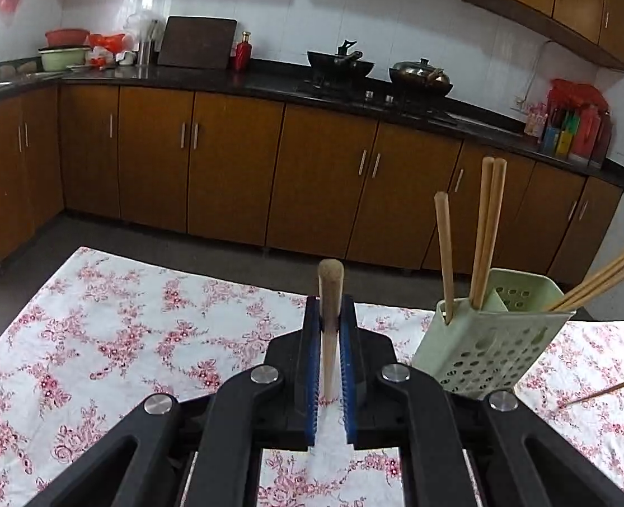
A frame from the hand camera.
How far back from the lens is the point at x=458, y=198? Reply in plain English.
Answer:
The point at x=458, y=198 has a depth from the camera of 144.9 cm.
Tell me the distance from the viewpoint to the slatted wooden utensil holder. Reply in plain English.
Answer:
I don't see any slatted wooden utensil holder in this image.
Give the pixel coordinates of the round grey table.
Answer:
I can't see the round grey table here.
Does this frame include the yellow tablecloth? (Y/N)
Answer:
N
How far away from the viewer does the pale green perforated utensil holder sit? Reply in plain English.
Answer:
From the lens, the pale green perforated utensil holder is about 26.7 cm away.
